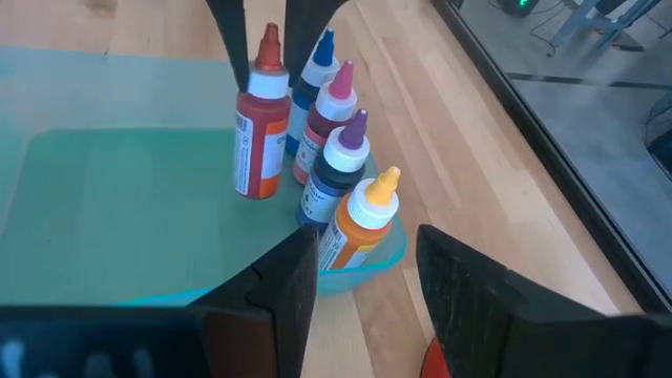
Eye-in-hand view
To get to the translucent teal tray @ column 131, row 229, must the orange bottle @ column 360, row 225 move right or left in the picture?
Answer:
Left
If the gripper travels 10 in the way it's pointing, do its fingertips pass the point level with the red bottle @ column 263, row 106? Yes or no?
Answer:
Yes
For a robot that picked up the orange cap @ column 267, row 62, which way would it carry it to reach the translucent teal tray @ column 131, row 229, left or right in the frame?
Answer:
Left
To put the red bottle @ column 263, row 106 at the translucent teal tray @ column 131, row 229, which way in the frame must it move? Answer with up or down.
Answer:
Down
